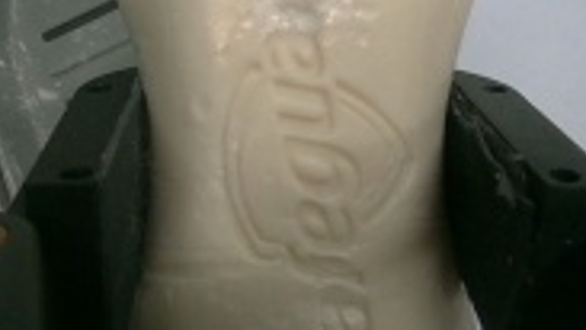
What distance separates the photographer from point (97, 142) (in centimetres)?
7.9

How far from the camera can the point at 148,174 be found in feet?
0.291

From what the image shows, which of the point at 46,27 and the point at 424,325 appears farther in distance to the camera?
the point at 46,27

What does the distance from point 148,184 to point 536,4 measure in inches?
5.45

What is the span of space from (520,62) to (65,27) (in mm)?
117

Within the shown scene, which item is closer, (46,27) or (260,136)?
(260,136)

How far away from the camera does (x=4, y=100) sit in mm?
142

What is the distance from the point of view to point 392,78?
80 millimetres

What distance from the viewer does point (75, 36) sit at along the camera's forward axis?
146 millimetres

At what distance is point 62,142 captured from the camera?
80 millimetres

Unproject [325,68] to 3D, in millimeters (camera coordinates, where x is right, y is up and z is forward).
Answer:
(3, 11, 78)

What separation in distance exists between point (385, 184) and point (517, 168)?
0.048ft

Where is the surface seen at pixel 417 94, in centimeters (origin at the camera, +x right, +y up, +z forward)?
(1.5, 0.8, 8.3)

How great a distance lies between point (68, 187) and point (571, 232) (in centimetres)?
5.3

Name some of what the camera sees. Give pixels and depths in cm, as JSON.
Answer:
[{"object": "grey dish", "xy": [24, 24], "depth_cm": 14.7}]

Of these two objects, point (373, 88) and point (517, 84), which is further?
point (517, 84)

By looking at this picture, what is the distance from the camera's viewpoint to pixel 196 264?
8.1cm

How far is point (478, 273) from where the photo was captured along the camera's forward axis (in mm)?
86
